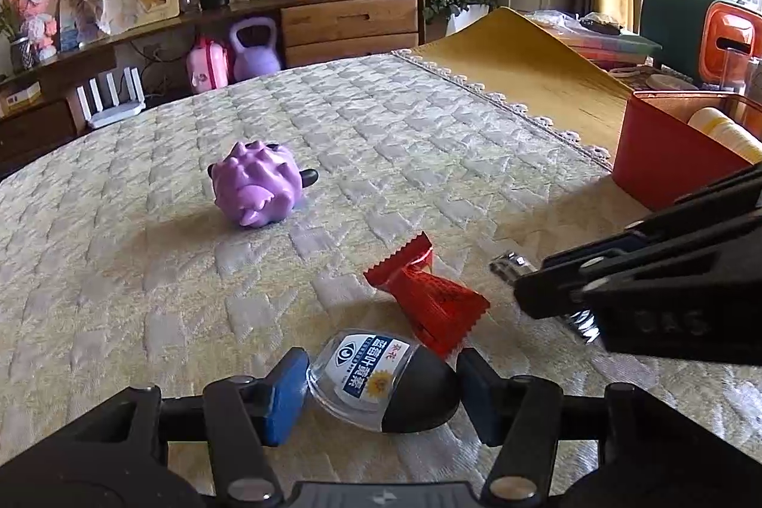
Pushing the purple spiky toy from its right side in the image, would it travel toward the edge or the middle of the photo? the edge
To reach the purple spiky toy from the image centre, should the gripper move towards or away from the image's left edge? towards
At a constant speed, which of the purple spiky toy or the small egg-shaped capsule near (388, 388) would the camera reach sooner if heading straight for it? the small egg-shaped capsule
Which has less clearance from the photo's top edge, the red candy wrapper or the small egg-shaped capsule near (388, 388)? the red candy wrapper
